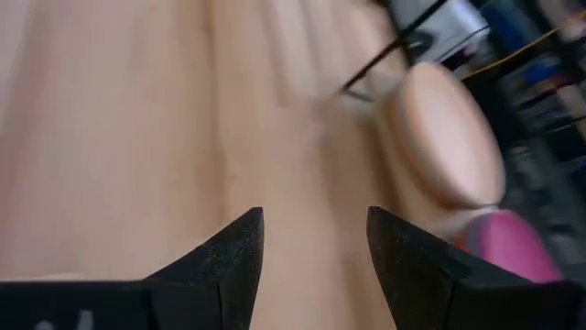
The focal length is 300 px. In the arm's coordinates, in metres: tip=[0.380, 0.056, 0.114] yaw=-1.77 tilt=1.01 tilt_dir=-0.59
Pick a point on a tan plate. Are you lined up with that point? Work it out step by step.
Tan plate: pixel (449, 147)
Spot straight below the gripper: (210, 275)
Error right in the image ≈ 0.214 m
Error up in the image ≈ 0.139 m
Image right, in the arm's axes = (cos(yaw), sin(yaw)) = (cos(-1.77), sin(-1.77)) = (-0.198, -0.980)
Image up, in the arm's axes = (-sin(yaw), cos(yaw)) = (0.980, -0.198)
Move = error right · image right + error up · image up = 0.214 · (-0.198, -0.980) + 0.139 · (0.980, -0.198) = (0.094, -0.237) m
New position = tip + move = (0.380, 0.056) + (0.094, -0.237) = (0.474, -0.181) m
Distance to move = √(0.094² + (-0.237)²) = 0.255 m
Lined up (within 0.02 m)? 0.255 ≥ 0.02, so no
